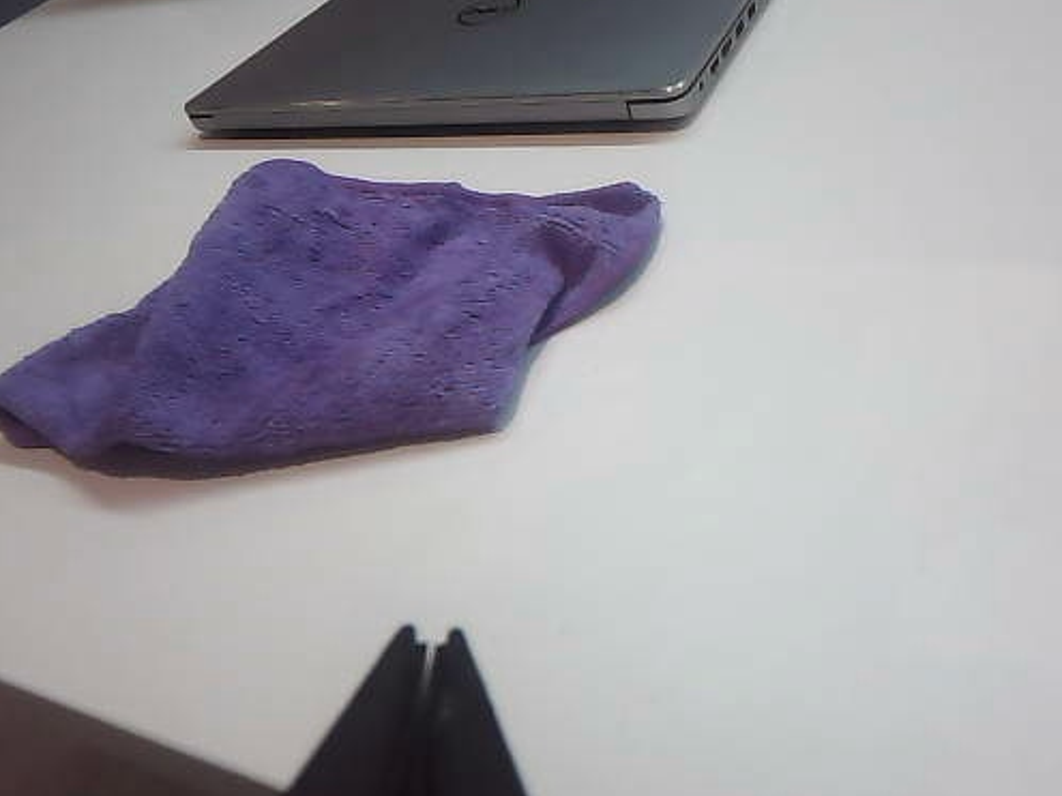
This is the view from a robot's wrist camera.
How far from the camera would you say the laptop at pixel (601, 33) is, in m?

0.507 meters

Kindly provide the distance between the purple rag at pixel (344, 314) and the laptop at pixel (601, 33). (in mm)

226 millimeters

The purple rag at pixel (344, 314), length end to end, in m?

0.241 meters

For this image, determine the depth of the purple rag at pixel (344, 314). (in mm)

369 millimeters

